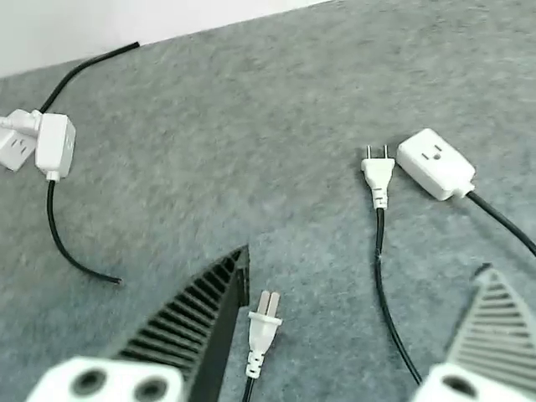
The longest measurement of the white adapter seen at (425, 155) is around 2 inches.
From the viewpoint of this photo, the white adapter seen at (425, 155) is 11 inches away.
